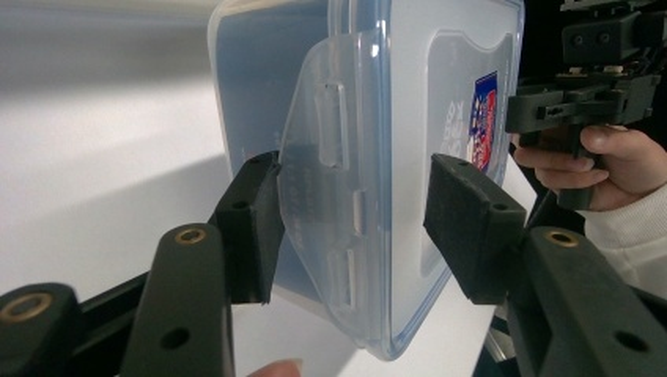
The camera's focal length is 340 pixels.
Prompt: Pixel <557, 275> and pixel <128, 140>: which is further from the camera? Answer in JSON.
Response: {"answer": "pixel <128, 140>"}

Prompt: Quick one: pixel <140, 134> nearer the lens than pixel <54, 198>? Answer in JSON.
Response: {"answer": false}

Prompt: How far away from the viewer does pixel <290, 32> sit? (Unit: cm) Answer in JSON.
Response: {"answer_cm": 10.0}

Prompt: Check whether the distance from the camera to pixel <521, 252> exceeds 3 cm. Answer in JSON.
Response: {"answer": true}

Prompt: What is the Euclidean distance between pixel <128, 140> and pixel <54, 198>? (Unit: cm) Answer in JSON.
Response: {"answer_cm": 4.1}

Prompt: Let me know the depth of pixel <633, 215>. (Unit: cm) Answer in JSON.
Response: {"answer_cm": 27.9}

